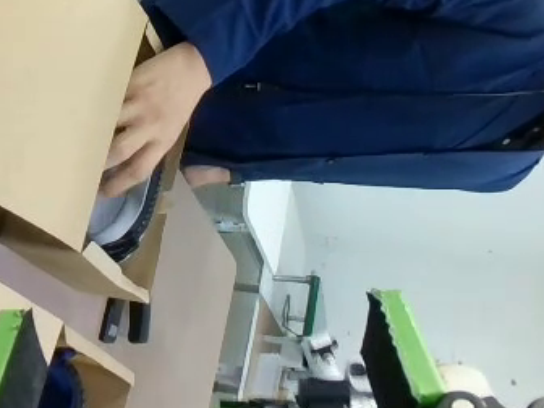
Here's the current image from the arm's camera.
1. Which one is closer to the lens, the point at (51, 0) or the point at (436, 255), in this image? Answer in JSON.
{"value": "point at (51, 0)"}
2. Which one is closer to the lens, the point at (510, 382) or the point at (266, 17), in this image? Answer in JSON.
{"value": "point at (266, 17)"}
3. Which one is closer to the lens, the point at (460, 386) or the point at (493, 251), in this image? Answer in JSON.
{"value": "point at (460, 386)"}
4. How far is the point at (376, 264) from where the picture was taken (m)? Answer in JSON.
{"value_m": 4.08}
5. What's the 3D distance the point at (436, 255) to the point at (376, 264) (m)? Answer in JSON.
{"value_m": 0.44}
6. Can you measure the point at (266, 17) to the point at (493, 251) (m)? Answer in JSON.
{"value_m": 3.89}
